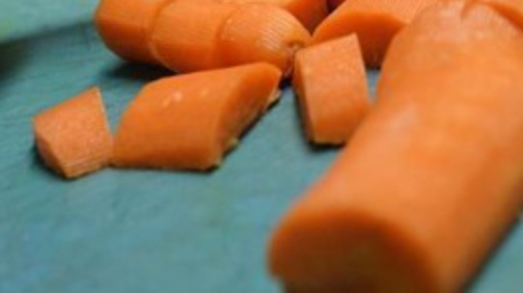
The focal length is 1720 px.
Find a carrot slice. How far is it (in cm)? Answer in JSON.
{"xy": [193, 117], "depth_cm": 39.9}
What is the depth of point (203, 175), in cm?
39.8
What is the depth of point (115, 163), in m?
0.407
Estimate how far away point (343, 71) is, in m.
0.399
